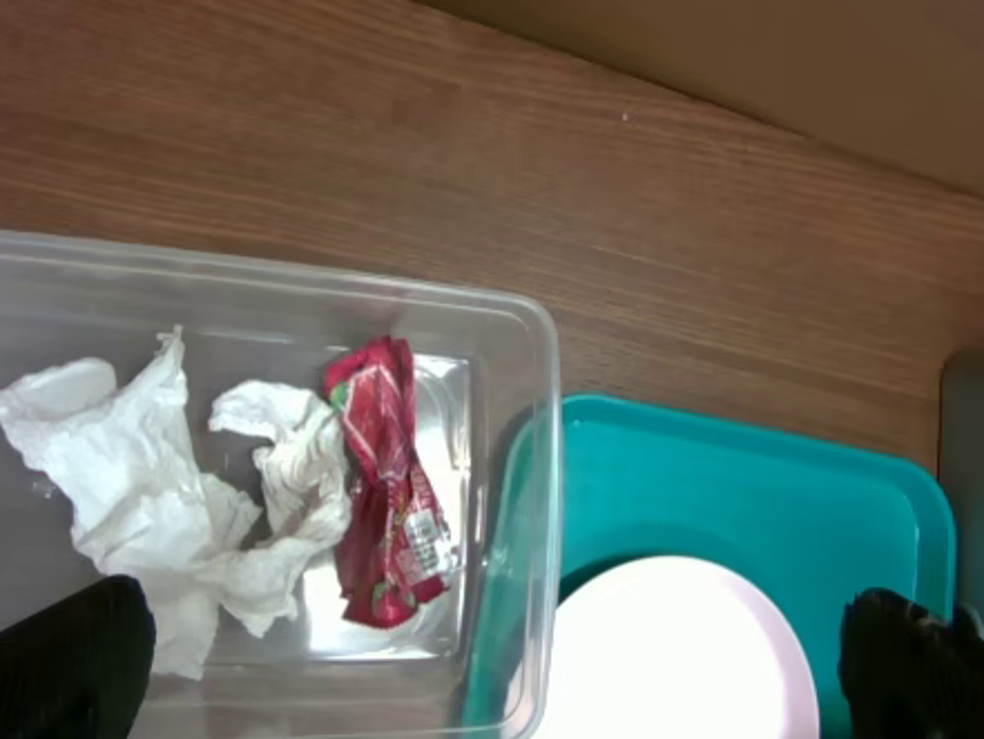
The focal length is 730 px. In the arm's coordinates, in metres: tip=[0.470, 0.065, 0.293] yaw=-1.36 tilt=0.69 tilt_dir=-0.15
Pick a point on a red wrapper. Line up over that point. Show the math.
Red wrapper: pixel (396, 548)
Spot straight below the gripper: (342, 525)
Offset right in the image ≈ 0.025 m
Offset up in the image ≈ -0.012 m
Image right, in the arm's axes = (cos(yaw), sin(yaw)) = (cos(-1.36), sin(-1.36)) = (0.209, -0.978)
Image up, in the arm's axes = (-sin(yaw), cos(yaw)) = (0.978, 0.209)
Move = offset right × image right + offset up × image up = 0.025 × (0.209, -0.978) + (-0.012) × (0.978, 0.209) = (-0.007, -0.027) m
Target = tip + move = (0.470, 0.065) + (-0.007, -0.027) = (0.463, 0.038) m
Distance to move = √((-0.007)² + (-0.027)²) = 0.028 m
Lined up before the move (within 0.02 m)? 0.028 ≥ 0.02, so no
